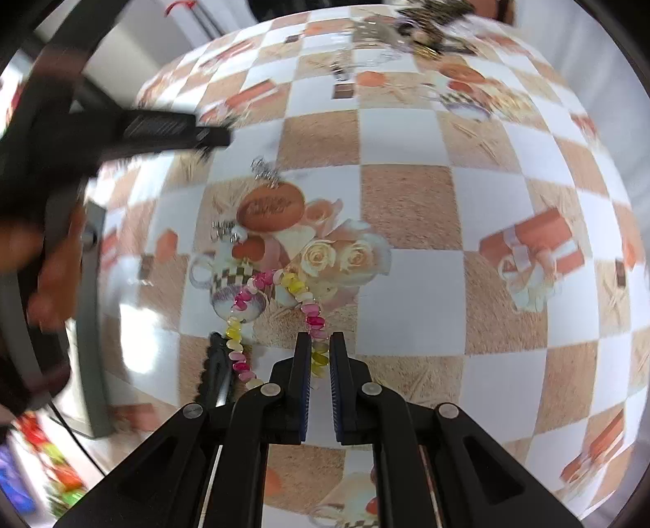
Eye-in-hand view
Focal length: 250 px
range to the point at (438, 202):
15.1 centimeters
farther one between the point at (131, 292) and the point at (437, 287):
The point at (131, 292)
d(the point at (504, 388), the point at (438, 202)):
12.7 centimeters
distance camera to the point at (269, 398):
7.0 centimeters
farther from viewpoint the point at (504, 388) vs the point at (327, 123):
The point at (327, 123)
